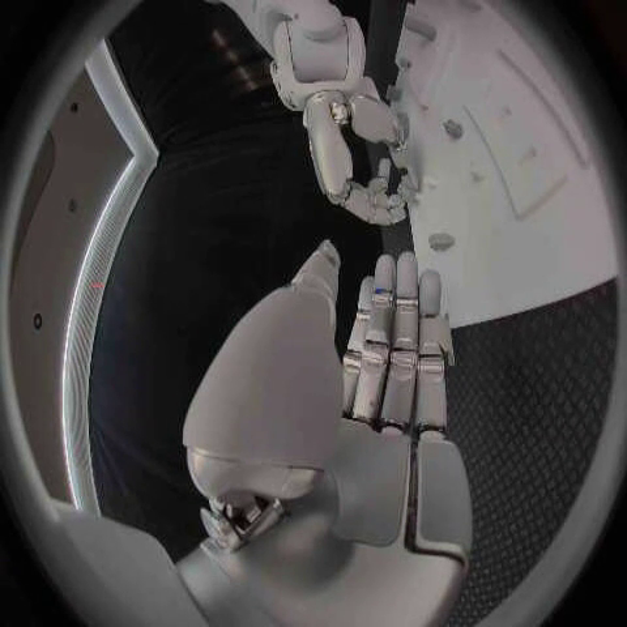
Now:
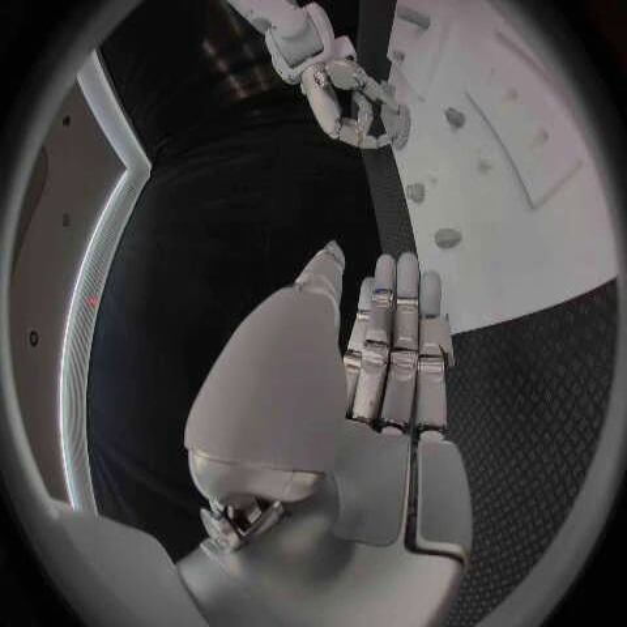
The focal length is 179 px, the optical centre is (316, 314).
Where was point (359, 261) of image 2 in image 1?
[359, 261]
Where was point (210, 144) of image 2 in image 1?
[219, 134]
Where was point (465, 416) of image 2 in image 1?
[452, 408]
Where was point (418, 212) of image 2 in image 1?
[417, 215]
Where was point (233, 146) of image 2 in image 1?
[241, 138]
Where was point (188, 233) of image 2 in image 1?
[195, 221]
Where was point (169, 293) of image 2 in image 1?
[174, 279]
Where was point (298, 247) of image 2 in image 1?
[303, 241]
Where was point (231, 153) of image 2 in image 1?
[240, 144]
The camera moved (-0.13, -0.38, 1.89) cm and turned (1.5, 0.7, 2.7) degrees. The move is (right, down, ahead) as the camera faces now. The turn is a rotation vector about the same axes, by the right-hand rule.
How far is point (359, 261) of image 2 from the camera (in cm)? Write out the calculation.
Same point in image 1: (359, 261)
Lens distortion: too large to triangulate
Depth by eye ≈ 69.5 cm
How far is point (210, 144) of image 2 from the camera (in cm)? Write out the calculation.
Same point in image 1: (219, 134)
Lens distortion: too large to triangulate
Depth by eye ≈ 102.3 cm
